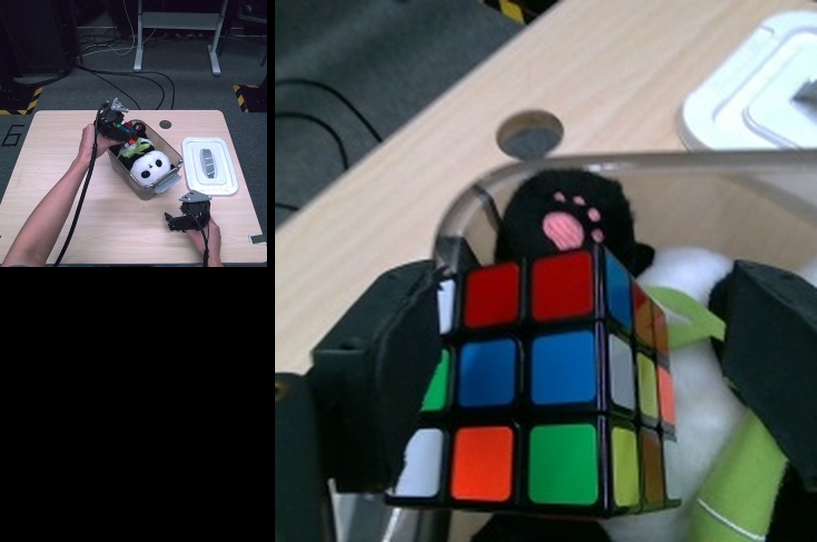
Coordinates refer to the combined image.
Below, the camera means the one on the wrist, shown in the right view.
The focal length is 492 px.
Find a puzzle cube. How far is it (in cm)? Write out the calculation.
Location: (546, 375)
Endpoints: (533, 260), (533, 511)
Apparent size = 511 - 260 = 251 px
Real size ≈ 5.1 cm
Distance = focal length * real size / apparent size = 492 * 5.1 / 251 = 10.0 cm
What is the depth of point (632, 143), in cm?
34.7
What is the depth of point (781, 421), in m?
0.082
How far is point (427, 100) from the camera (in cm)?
133.5
